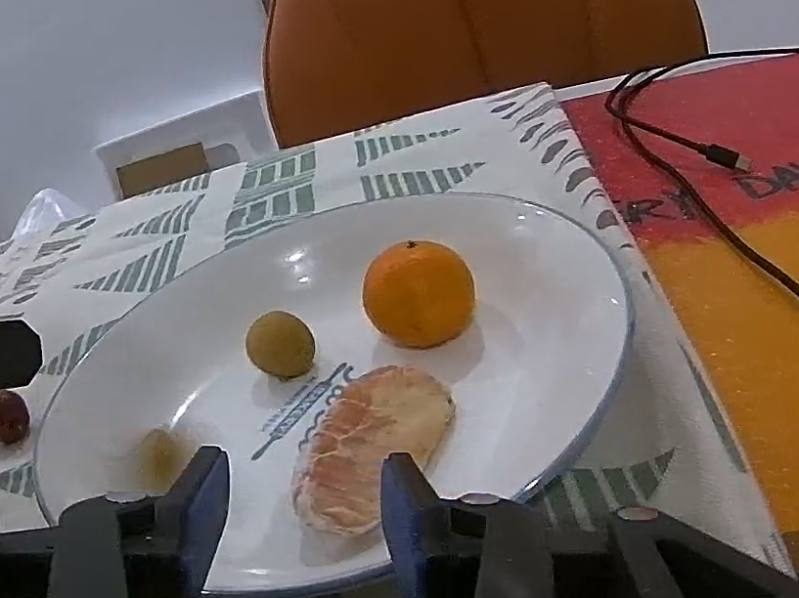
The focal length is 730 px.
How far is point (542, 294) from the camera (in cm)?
24.1
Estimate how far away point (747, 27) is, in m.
1.048
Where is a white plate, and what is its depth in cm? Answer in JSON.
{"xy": [532, 376], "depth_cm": 22.3}
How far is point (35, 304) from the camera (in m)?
0.430
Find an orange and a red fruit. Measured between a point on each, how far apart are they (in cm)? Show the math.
Orange: pixel (418, 287), depth ≈ 26.1 cm
Red fruit: pixel (5, 415), depth ≈ 31.6 cm
Difference across the image ≈ 18.9 cm
Depth difference = 31.6 - 26.1 = 5.5 cm
Distance = sqrt(difference across the image^2 + depth difference^2) = sqrt(18.9^2 + 5.5^2) = 19.7 cm
